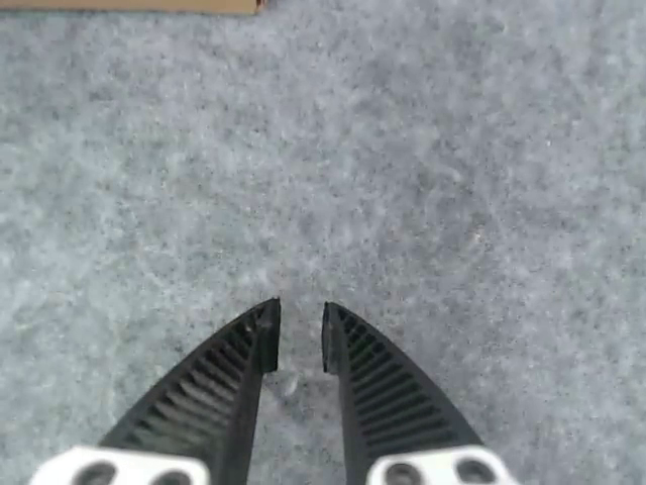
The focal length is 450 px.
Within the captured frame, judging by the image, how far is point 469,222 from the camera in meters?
0.147

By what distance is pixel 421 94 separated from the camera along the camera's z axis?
14.9 centimetres

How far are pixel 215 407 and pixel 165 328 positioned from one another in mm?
51

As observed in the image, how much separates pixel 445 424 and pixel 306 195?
79 mm

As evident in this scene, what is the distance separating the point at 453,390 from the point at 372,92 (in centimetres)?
9.8

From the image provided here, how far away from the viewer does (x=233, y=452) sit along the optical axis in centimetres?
8.4

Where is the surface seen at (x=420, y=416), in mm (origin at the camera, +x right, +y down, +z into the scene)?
(17, 34, 90)

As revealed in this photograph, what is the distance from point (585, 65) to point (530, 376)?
0.107m

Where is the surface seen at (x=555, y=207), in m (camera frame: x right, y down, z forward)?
(0.074, -0.012, 0.151)

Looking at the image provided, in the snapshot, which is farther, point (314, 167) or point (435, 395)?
point (314, 167)

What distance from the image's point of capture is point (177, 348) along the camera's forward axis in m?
0.133

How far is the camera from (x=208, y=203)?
138 mm

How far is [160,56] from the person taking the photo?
14.1cm

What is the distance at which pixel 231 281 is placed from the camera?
0.448 feet

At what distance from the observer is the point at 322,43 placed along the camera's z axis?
0.481ft

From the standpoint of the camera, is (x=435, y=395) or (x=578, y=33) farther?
(x=578, y=33)

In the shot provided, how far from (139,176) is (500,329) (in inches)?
4.77

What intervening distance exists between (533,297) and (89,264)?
13.7cm

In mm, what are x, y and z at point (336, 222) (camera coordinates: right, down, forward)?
(1, -6, 142)

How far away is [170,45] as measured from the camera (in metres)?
0.141
